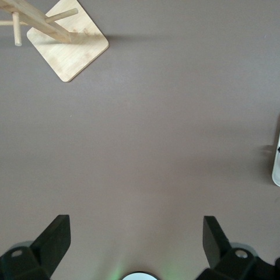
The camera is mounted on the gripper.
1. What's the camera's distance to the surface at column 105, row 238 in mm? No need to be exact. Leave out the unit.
692
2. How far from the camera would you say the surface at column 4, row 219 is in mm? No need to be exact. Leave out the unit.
715
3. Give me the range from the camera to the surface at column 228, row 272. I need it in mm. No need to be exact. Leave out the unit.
87
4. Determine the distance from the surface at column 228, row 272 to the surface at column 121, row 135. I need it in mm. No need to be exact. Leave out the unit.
554
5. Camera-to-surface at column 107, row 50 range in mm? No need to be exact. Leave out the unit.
595
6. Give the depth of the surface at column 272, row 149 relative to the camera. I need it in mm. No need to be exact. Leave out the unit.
594
